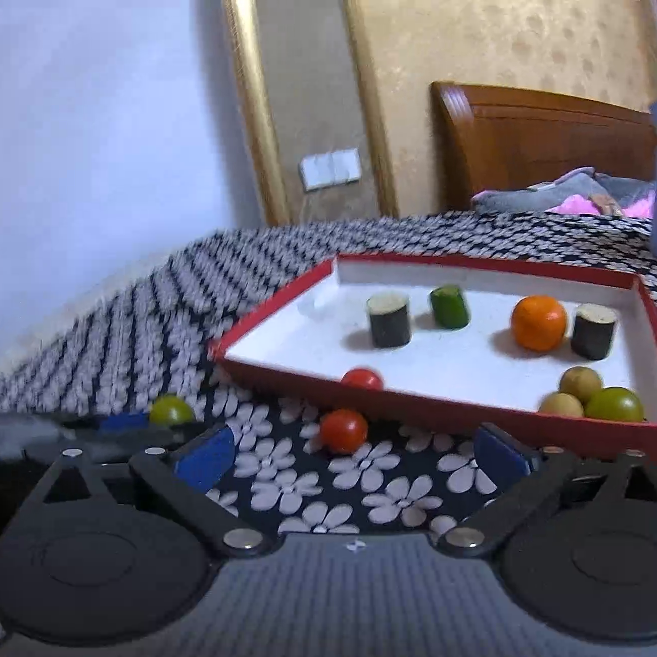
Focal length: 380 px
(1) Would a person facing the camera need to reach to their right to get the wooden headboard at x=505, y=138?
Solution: No
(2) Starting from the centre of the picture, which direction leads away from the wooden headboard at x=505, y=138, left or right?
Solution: Left
